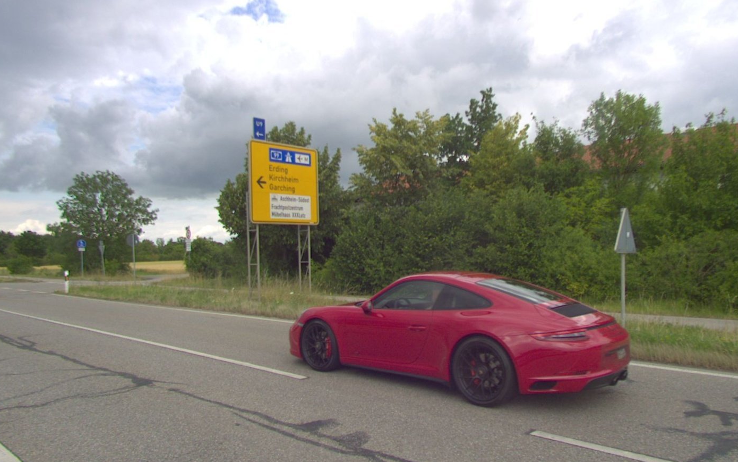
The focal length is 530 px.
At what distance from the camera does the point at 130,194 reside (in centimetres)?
4650

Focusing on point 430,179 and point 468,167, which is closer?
point 430,179

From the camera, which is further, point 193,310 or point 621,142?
point 621,142

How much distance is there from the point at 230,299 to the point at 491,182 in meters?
12.1

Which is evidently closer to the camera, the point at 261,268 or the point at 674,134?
the point at 674,134

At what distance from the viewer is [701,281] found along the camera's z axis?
47.1 ft

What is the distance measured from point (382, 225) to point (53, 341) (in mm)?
13612

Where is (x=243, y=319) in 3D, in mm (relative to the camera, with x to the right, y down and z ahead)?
(-2966, 2048, 12543)

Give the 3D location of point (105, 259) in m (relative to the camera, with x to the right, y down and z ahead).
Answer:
(-21.74, 2.29, 44.04)

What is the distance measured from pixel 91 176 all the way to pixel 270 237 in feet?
85.9

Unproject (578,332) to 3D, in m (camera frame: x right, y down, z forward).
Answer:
(1.79, 0.84, 4.45)

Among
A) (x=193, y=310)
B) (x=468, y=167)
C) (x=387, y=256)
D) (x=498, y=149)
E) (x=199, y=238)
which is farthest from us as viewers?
(x=199, y=238)

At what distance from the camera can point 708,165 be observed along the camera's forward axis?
52.9 ft

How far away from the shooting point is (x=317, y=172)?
17.4 metres

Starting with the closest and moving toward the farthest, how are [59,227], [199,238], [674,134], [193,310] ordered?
[193,310], [674,134], [199,238], [59,227]

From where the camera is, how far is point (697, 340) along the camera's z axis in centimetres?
429

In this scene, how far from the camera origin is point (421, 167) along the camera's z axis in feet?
72.7

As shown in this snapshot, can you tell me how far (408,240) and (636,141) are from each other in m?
9.69

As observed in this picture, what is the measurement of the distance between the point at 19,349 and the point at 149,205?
40.1m

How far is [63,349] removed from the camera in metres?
8.82

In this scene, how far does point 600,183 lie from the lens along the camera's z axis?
67.2ft

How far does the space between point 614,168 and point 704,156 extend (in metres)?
4.71

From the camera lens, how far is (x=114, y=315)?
14.0 m
